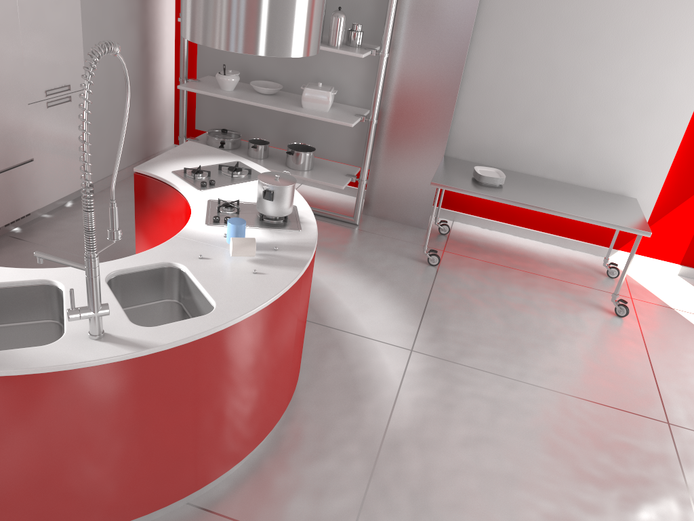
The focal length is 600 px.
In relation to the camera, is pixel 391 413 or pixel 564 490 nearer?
pixel 564 490

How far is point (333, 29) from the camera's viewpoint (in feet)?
14.3

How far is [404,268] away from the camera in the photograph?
181 inches

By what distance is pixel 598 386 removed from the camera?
143 inches

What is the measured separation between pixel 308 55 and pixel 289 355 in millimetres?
1350

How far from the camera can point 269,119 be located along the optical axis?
5.34 m

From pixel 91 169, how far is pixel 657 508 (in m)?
4.51

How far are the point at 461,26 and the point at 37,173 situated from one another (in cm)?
328

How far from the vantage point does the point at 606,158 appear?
15.5 feet

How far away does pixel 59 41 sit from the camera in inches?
164

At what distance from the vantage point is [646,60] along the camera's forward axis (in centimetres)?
435

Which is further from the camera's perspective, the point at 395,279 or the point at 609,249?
the point at 609,249

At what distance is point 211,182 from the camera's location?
3.21m

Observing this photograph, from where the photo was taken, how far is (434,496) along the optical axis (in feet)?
8.90

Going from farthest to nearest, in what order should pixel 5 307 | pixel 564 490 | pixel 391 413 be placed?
pixel 391 413
pixel 564 490
pixel 5 307

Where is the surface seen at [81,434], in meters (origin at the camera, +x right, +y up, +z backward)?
(-0.88, -0.57, -1.98)

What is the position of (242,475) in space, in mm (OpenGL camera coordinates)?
(-464, -950, -2663)

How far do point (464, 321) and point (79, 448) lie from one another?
2657 millimetres

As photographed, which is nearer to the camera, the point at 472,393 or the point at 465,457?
the point at 465,457

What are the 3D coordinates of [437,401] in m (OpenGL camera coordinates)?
(0.49, -0.77, -3.29)

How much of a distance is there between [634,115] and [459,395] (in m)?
2.67

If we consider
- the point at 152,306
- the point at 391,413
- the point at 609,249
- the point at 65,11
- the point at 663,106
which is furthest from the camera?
the point at 609,249

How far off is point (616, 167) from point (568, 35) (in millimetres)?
1082
